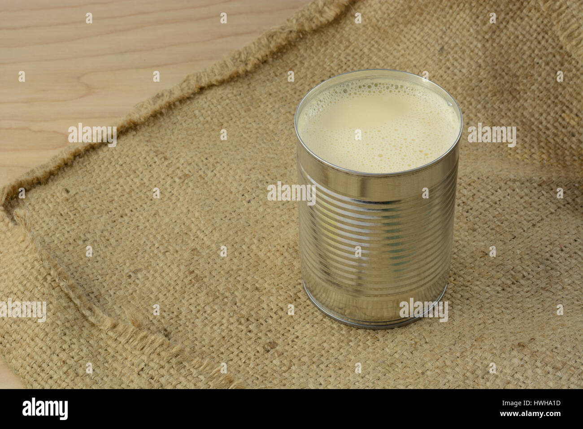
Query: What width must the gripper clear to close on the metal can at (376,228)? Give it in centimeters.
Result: About 7.1cm.
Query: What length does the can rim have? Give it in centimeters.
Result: About 7.3cm.
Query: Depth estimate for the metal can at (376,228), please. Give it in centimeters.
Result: About 49.8cm.
